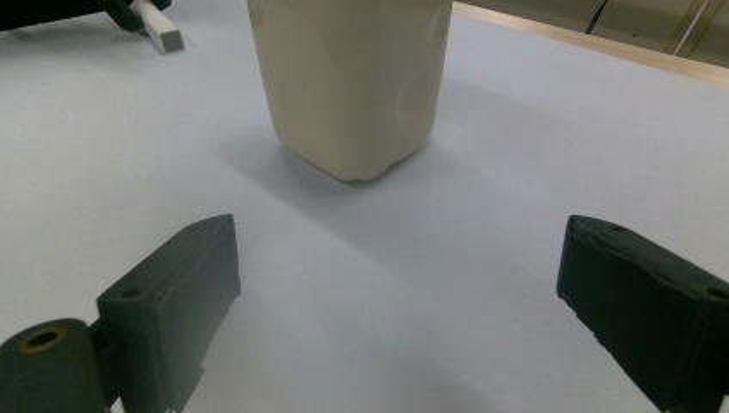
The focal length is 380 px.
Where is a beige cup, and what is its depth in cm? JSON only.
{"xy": [353, 52], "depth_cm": 15.4}
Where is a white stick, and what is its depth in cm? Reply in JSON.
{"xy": [162, 30], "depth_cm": 33.2}
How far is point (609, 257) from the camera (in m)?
0.08
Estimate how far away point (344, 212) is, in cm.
19.8
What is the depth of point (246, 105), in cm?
27.6
